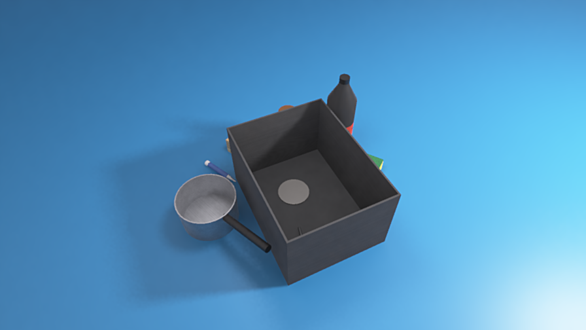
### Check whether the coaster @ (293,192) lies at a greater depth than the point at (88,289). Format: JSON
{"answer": true}

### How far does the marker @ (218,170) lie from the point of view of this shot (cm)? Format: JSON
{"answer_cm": 120.9}

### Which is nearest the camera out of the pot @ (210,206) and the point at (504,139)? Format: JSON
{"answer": "pot @ (210,206)"}

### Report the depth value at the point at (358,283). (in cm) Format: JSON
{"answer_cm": 97.6}

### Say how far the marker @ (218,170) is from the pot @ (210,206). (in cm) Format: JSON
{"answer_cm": 13.3}

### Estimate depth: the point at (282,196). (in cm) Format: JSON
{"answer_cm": 115.1}

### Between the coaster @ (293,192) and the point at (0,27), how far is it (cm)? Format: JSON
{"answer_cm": 175.8}

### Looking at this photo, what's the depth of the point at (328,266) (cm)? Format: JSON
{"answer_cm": 100.0}

